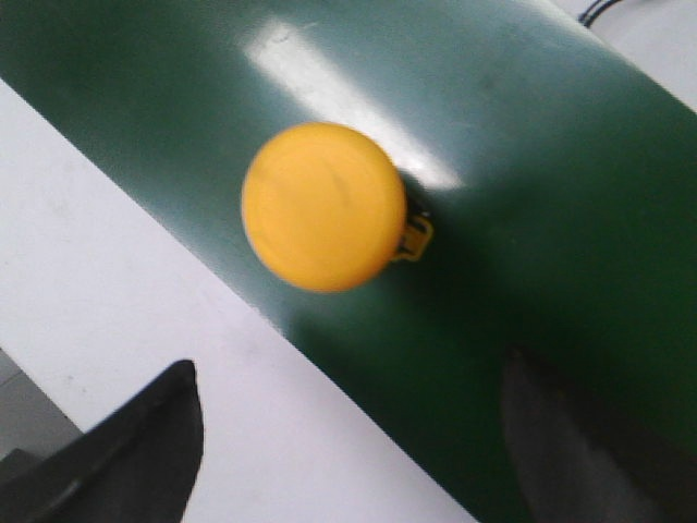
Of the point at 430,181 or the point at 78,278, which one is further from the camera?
the point at 78,278

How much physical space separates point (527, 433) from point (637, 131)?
11.2 centimetres

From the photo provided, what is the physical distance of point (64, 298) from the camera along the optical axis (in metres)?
0.28

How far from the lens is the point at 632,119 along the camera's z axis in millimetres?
168

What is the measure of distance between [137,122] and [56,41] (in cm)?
4.2

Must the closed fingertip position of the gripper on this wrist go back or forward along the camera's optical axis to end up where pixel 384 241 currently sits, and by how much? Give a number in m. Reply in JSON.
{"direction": "back", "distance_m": 0.021}

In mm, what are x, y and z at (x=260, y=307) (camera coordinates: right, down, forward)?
(-34, 21, 197)

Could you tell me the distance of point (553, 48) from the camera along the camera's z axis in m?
0.17

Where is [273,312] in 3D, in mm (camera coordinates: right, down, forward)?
(-29, 23, 196)

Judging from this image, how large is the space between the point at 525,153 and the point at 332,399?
0.15 m

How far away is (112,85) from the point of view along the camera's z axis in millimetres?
194

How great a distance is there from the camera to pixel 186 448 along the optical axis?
104 millimetres

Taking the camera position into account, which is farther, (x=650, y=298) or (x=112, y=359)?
(x=112, y=359)

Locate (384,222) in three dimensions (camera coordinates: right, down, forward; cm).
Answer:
(0.6, -0.5, 9.5)

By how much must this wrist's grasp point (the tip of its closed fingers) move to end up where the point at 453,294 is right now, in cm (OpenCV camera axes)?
(3.4, -1.7, 6.6)

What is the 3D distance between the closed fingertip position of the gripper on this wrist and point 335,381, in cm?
7.9

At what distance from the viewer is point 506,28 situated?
0.17 m

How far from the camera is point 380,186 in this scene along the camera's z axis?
94mm

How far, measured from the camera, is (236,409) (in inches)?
10.93

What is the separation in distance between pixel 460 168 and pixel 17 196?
216 mm

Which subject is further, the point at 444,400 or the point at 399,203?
the point at 444,400

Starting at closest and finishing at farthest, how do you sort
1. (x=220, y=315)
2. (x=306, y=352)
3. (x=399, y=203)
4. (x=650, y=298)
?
(x=399, y=203) < (x=650, y=298) < (x=306, y=352) < (x=220, y=315)

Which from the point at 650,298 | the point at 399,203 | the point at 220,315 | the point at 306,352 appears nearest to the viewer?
the point at 399,203

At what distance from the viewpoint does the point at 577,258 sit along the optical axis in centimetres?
17.5

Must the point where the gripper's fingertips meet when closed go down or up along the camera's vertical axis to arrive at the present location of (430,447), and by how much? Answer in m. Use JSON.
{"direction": "down", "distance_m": 0.037}

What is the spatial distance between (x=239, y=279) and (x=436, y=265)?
0.07 m

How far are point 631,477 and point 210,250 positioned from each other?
15.9 cm
